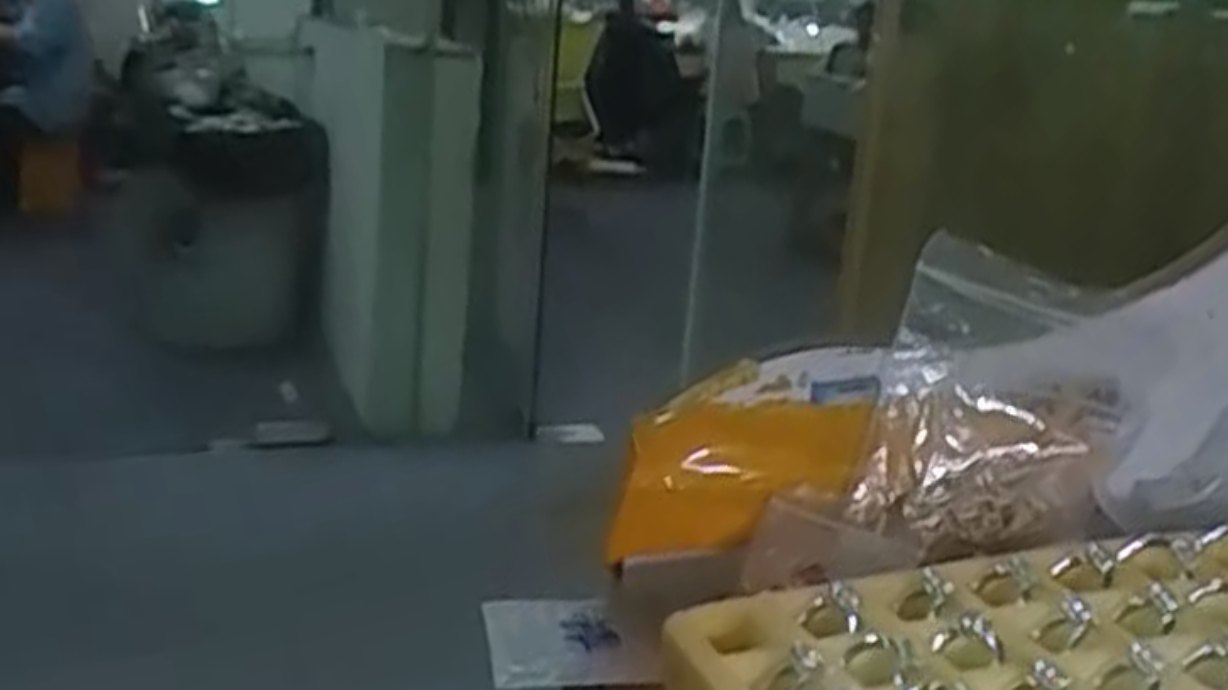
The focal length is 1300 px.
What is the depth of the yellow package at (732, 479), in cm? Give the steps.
Edges: (621, 487), (860, 454)
True span: about 7.8 cm
Span in pixels = sqrt((860 - 621)^2 + (487 - 454)^2) = 241 px
Distance = focal length * true span / span in pixels = 1300 * 7.8 / 241 = 42.1 cm
